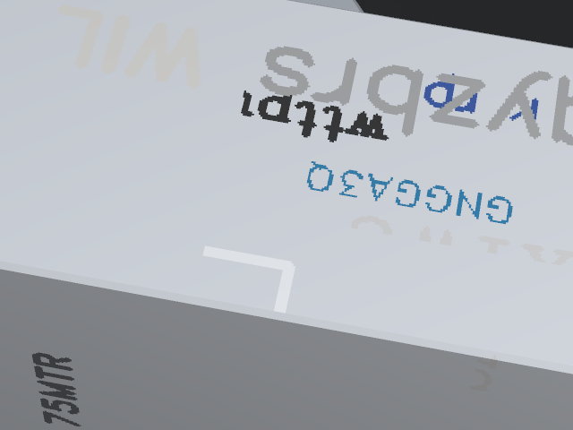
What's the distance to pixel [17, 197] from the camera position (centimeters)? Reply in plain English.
23.9 centimetres, roughly.

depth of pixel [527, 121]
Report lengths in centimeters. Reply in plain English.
The depth is 25.0 centimetres.

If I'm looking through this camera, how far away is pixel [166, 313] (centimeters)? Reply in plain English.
That's 23.6 centimetres.

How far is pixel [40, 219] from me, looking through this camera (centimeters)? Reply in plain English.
About 23.8 centimetres.

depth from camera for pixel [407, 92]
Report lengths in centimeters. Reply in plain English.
Pixel [407, 92] sits about 25.2 centimetres away.

